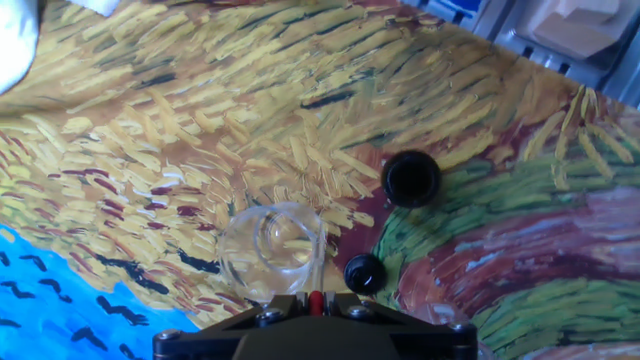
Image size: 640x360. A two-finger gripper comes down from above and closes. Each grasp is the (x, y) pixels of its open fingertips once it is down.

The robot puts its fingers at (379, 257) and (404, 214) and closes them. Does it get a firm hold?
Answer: No

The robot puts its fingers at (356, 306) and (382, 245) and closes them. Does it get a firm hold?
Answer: Yes

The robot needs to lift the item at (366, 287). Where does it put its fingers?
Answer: [[350, 293], [376, 252]]

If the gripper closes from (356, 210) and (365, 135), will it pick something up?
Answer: No

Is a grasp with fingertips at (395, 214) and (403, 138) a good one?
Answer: Yes

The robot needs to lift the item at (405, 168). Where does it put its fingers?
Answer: [[399, 215], [419, 141]]

